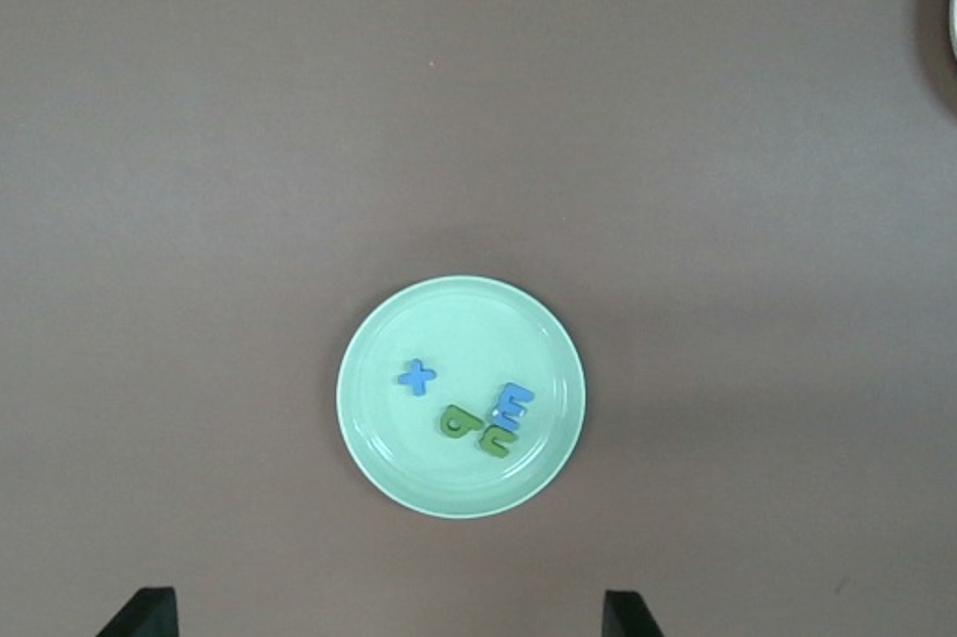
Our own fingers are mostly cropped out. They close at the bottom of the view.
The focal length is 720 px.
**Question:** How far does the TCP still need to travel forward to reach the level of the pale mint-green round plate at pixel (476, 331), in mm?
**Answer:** It's 434mm.

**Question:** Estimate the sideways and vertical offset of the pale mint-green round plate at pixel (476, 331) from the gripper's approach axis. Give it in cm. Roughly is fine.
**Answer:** Move 4cm right and 5cm up.

